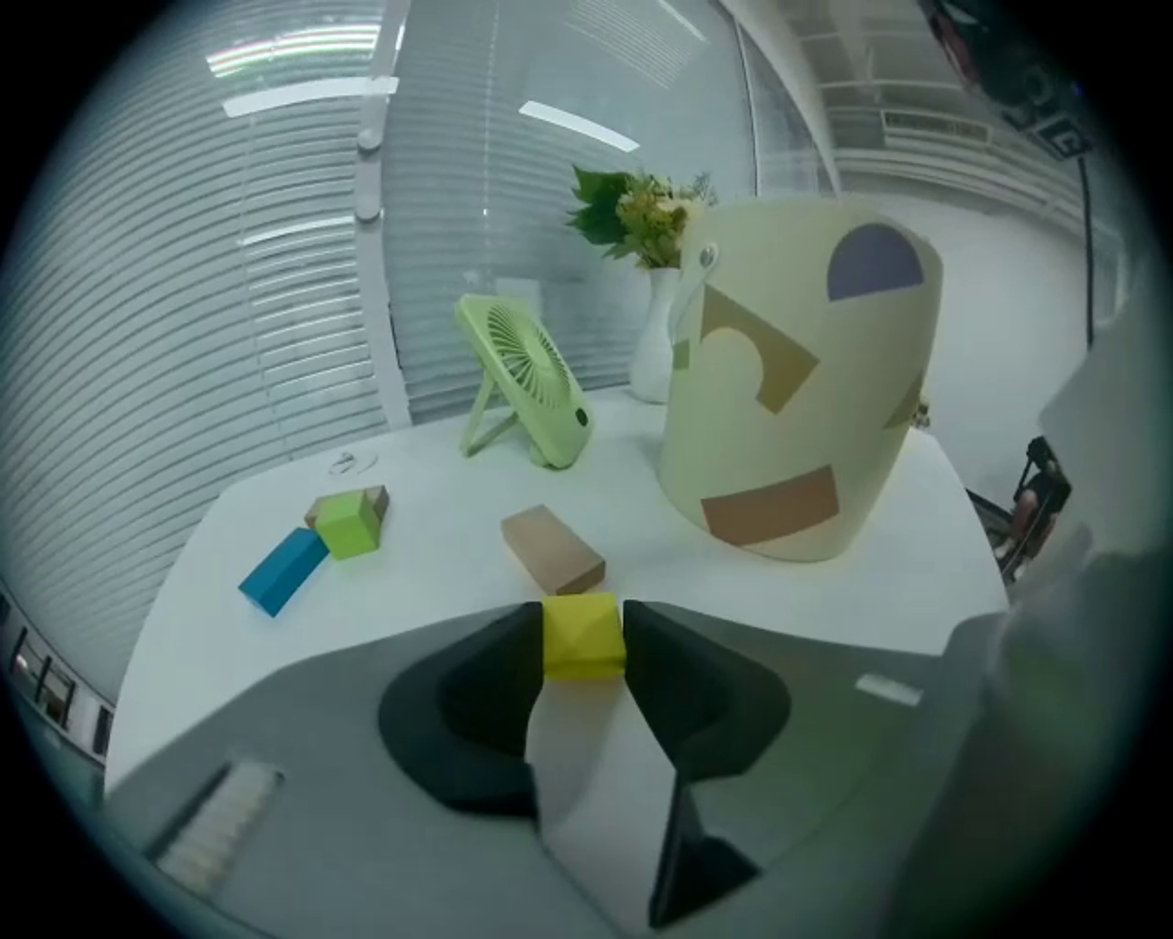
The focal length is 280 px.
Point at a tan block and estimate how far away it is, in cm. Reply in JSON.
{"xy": [552, 549], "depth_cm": 14.2}
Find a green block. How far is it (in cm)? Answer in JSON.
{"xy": [343, 523], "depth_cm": 13.1}
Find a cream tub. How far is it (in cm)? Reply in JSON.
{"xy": [794, 376], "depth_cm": 10.6}
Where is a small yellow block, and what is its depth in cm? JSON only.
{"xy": [581, 637], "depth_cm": 9.7}
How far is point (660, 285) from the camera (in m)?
0.35
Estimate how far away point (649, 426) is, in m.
0.34
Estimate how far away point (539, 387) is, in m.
0.23
